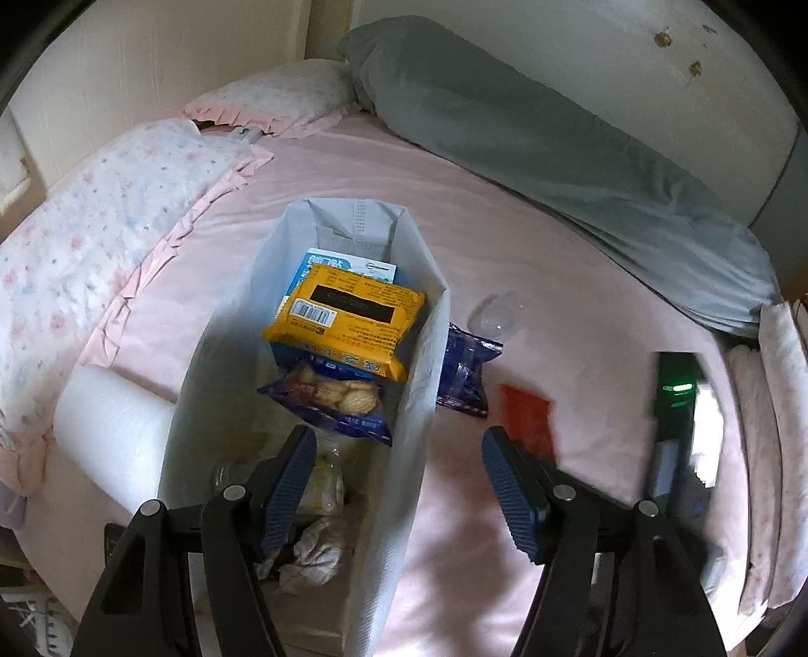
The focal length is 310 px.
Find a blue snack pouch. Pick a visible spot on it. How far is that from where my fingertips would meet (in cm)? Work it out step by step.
Where the fingertips would meet: pixel (398, 432), depth ≈ 13.1 cm
Blue snack pouch: pixel (465, 374), depth ≈ 26.3 cm
Forward = object depth - fingertip depth = 26.3 - 13.1 = 13.2 cm
Right of the fingertips ≈ 5.7 cm
Down from the fingertips ≈ -1.5 cm
Total distance = sqrt(forward^2 + right^2 + down^2) = sqrt(13.2^2 + 5.7^2 + (-1.5)^2) = 14.5 cm
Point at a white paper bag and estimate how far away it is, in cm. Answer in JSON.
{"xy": [424, 384], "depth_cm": 17.1}
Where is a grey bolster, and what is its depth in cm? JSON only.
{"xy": [556, 147], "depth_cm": 42.6}
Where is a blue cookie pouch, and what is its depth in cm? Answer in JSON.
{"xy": [334, 400], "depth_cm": 19.3}
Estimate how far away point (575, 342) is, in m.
0.329
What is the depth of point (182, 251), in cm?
31.6
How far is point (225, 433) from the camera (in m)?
0.177
